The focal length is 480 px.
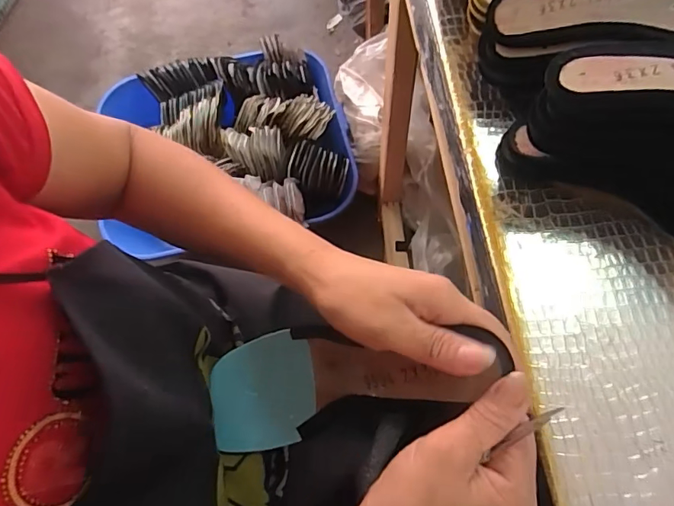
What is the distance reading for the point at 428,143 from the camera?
3.084 ft

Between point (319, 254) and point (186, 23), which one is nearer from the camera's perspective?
point (319, 254)

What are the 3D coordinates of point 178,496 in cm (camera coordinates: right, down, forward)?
(-9.2, 14.2, 27.7)

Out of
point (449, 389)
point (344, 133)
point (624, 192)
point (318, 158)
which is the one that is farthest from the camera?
point (344, 133)

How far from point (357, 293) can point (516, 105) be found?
0.805ft

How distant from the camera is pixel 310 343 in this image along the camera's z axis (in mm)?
357

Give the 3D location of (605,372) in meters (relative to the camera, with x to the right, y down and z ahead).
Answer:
(0.181, 0.080, 0.321)

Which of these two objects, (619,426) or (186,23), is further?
(186,23)

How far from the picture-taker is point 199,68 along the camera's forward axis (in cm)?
114.4

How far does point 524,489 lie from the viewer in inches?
9.54

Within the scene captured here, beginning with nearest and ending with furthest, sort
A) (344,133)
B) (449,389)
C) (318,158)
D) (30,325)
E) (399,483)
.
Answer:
(30,325) → (399,483) → (449,389) → (318,158) → (344,133)

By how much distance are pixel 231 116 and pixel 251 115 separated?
0.136 metres

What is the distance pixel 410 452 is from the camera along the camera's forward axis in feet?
0.848

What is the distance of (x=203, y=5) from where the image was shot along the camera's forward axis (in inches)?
60.81

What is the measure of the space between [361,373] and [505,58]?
0.277 meters

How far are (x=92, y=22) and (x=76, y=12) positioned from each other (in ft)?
0.390

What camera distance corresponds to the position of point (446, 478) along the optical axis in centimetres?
23.9

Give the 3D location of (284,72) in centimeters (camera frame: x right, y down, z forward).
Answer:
(-12.3, -42.4, 111.8)

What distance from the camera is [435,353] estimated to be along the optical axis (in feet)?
0.866

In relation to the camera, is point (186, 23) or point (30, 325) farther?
point (186, 23)

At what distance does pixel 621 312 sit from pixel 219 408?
306 millimetres

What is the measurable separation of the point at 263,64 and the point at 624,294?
0.999 m

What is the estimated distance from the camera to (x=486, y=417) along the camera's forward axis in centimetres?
25.4
